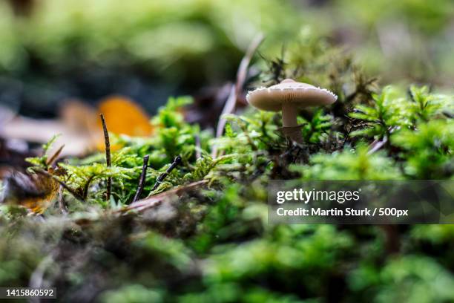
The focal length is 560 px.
Prompt: Jaw opening for the thin stick near 237,87?
Response: 0.3 cm

Prompt: What is the longest dimension of the thin stick near 237,87?
Response: 5.7 cm

Prompt: How far does the camera sit from the thin stick near 237,87?
Response: 24.1 cm

Prompt: What's the actual width across the mushroom stem near 291,122?
Response: 0.5 cm

